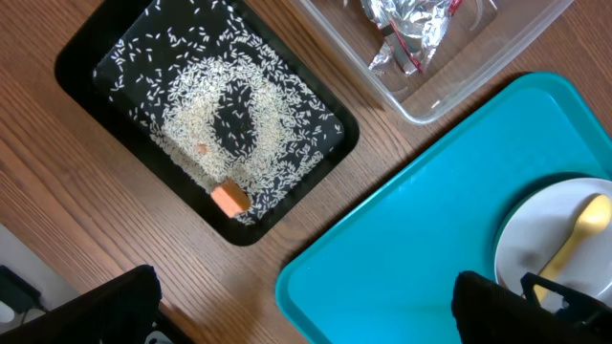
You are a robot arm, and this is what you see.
Input: Teleop check — nudging the hand 520 mm forward, would it still be short of the black tray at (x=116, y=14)? (yes/no)
Output: No.
Input: Say whether the arm needs to shift left or right to align with the black tray. Use a full sentence.
Output: In this image, the black tray sits on the gripper's left.
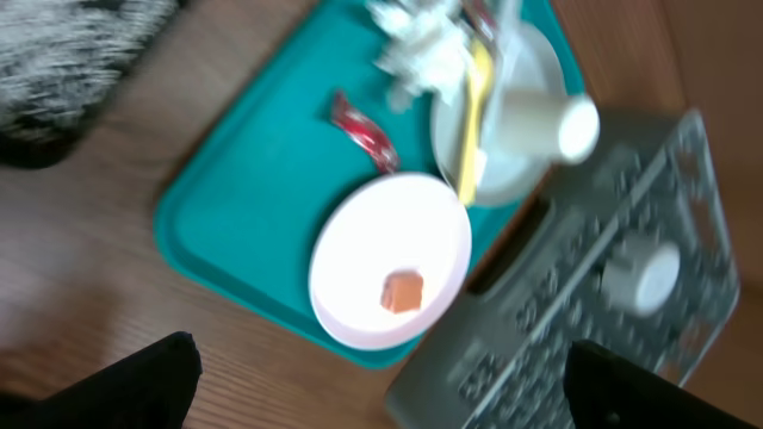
Input: Teleop check — nudging the hand 600 mm forward, would it still be short of the red packet? (yes/no)
Output: No.
Input: Say whether the arm needs to shift left or right to align with the plate at (x=398, y=228). Use a full sentence.
Output: In this image, the plate at (x=398, y=228) sits on the gripper's right.
